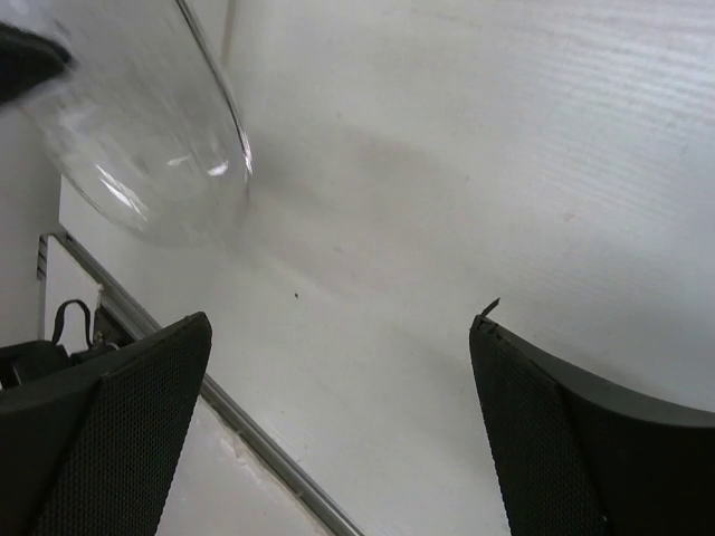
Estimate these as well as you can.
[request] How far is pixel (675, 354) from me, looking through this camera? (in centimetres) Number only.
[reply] 21.8
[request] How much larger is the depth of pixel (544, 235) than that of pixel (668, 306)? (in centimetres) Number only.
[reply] 3.3
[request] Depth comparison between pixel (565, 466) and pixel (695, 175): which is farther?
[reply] pixel (695, 175)
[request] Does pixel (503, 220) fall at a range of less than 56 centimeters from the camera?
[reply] yes
